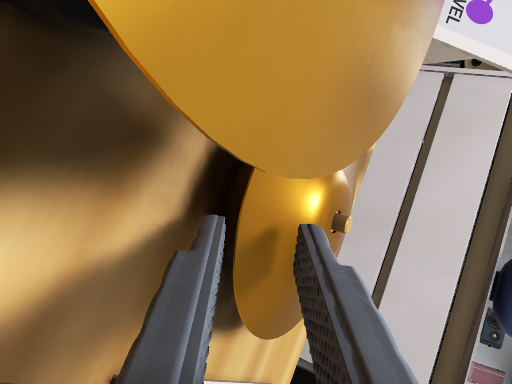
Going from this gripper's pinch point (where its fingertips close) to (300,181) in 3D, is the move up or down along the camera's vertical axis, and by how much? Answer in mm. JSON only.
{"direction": "up", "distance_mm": 29}

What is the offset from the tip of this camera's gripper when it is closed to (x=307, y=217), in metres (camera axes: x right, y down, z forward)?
(0.025, -0.011, 0.022)

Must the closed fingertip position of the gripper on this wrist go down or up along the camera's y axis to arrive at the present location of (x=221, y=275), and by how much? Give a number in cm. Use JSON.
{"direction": "down", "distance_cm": 2.5}

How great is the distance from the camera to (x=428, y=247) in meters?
1.164

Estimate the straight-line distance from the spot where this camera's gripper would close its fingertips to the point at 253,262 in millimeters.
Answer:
11

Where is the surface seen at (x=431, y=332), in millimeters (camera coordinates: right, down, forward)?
(429, 344, 1086)

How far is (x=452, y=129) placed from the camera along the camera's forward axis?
1.261 meters

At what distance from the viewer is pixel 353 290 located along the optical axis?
141 millimetres

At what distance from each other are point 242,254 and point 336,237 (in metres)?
0.077

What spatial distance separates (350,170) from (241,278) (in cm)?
12.1

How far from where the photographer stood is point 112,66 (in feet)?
0.537

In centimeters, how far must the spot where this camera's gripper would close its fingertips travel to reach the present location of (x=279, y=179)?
3.2

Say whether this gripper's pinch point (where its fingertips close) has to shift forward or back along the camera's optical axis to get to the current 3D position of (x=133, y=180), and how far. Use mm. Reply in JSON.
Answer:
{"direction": "back", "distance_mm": 22}

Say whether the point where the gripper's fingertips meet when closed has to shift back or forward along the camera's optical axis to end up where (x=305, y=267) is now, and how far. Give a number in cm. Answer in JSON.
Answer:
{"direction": "back", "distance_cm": 3.6}

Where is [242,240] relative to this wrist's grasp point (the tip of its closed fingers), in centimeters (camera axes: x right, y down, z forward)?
(-0.8, -0.2, -0.6)

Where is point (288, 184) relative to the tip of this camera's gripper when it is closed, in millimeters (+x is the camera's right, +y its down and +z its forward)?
(14, -28, 11)

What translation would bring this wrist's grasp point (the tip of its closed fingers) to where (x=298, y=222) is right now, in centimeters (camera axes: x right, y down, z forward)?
(2.0, -0.8, 2.1)

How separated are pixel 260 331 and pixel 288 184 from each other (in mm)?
82

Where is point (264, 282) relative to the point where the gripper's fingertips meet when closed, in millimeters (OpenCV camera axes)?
(2, 21, 16)

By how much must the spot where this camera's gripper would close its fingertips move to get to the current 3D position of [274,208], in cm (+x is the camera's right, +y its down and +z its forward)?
(0.7, -1.6, 0.6)
